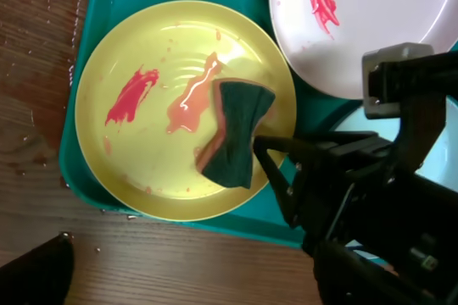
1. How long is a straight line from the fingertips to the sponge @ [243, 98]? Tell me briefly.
roughly 16.0cm
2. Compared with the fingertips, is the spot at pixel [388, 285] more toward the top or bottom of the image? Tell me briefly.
The spot at pixel [388, 285] is nearer the bottom of the image than the fingertips.
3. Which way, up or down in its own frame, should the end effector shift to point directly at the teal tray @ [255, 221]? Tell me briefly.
You'd move down.
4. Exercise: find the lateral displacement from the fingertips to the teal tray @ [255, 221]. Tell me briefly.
Approximately 6.6cm to the right.
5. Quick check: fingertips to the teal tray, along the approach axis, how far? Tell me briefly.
16.3cm in the pointing direction.
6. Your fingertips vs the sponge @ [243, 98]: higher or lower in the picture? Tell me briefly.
The fingertips are lower in the picture.
